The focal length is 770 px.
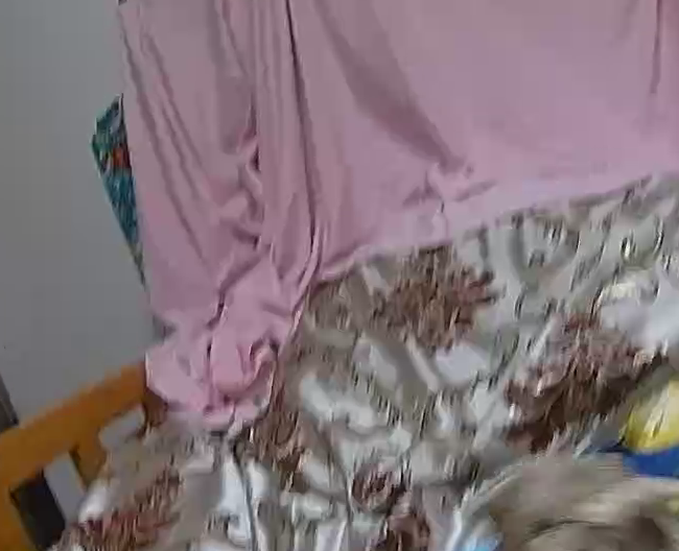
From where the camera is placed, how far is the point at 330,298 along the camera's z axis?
1.018 metres

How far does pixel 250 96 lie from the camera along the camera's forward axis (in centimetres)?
135.9

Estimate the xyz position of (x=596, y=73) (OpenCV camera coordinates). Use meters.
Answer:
(0.380, -0.328, 1.139)

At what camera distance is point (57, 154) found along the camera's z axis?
1565 millimetres

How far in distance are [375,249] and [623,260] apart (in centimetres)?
37.1

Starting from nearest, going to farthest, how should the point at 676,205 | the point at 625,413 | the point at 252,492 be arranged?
the point at 625,413 < the point at 252,492 < the point at 676,205

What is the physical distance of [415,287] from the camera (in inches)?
36.24

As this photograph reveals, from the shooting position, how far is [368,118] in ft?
4.188

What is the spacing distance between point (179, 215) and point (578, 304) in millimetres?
855

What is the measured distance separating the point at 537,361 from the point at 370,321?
26.9cm

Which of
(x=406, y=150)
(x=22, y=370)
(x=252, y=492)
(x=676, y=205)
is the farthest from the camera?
(x=22, y=370)

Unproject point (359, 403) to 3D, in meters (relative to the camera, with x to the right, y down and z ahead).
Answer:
(0.020, 0.128, 0.771)

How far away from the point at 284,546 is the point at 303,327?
440 millimetres

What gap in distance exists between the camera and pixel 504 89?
3.846 ft

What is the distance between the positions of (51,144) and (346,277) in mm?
877

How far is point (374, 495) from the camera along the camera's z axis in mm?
651

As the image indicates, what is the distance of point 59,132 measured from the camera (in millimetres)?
1558

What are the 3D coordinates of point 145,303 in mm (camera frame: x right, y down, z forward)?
(-392, 42, 1536)

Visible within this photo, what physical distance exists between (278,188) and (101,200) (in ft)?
1.503

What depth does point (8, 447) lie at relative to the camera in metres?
0.802

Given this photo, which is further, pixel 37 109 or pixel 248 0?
pixel 37 109

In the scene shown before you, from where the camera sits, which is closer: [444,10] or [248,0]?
[444,10]

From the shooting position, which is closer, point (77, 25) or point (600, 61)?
point (600, 61)
